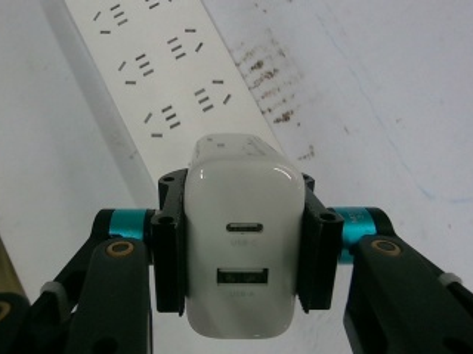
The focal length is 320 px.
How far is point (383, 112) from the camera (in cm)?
23.9
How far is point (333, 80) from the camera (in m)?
0.24
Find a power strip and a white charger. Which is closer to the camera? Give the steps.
Power strip: pixel (176, 86), depth: about 22.1 cm
White charger: pixel (244, 186), depth: about 8.1 cm
Compare the depths: 8.1 < 22.1
Closer to the camera: white charger
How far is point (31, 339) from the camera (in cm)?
5.5
